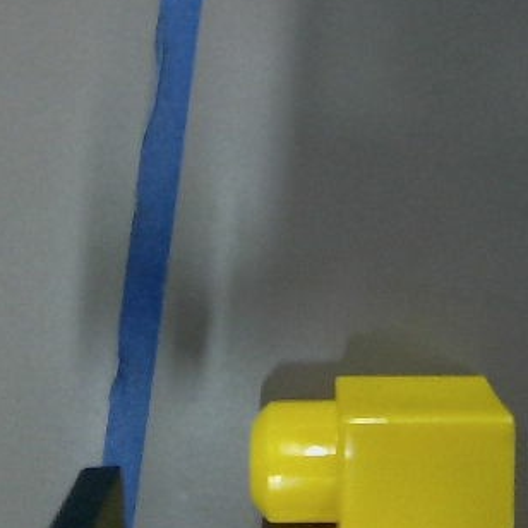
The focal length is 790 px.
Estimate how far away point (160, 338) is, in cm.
19.9
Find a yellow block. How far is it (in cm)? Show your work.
Position in the image: (403, 463)
Opposite edges: (252, 491), (513, 491)
Span in pixels = 513 - 252 = 261 px
Real span ≈ 5.7 cm
Distance from the camera = focal length · real span / span in pixels = 790 · 5.7 / 261 = 17.3 cm
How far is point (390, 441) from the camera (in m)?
0.170
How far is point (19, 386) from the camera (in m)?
0.201
